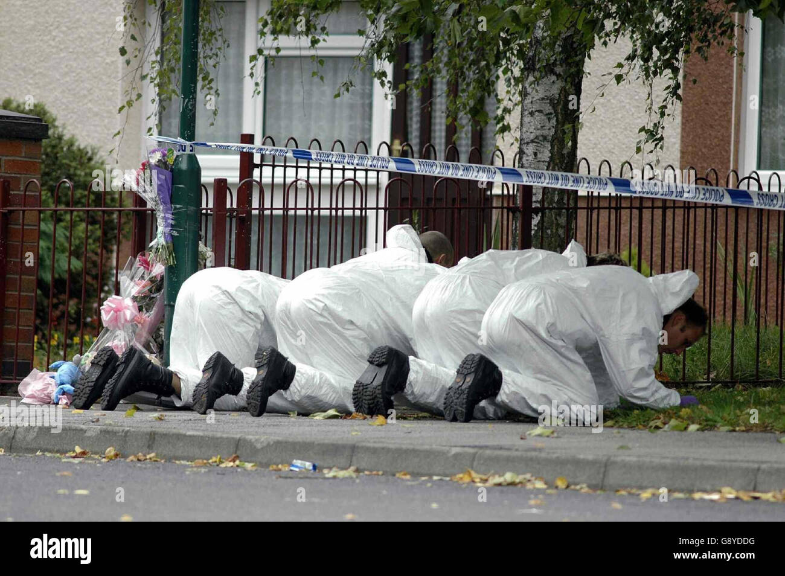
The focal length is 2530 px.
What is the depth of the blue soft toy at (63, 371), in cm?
1698.4
